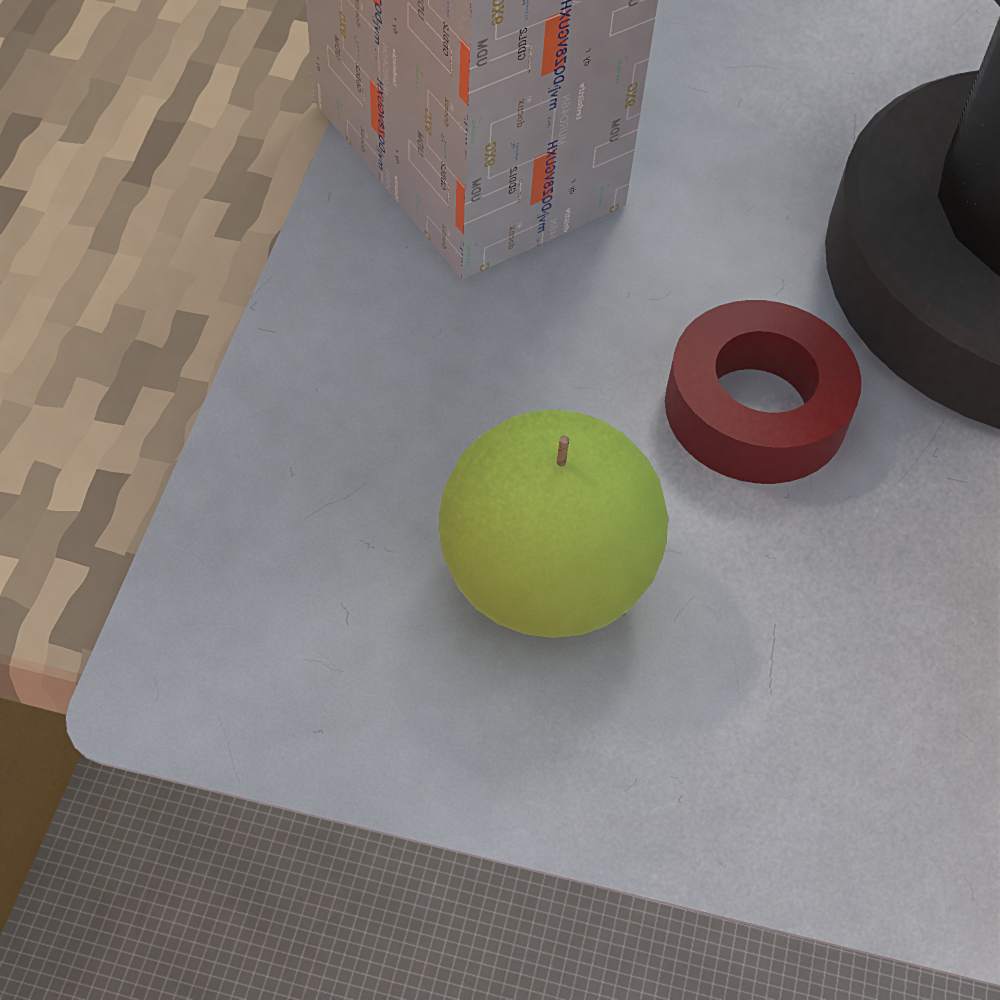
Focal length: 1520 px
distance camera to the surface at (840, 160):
0.55 m.
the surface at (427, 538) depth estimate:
0.45 m.
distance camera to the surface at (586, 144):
0.49 m.
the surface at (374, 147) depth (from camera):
0.52 m.
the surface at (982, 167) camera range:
0.45 m.
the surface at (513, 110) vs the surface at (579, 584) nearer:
The surface at (579, 584).
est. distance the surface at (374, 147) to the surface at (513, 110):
0.08 m.
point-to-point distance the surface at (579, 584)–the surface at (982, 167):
0.19 m.
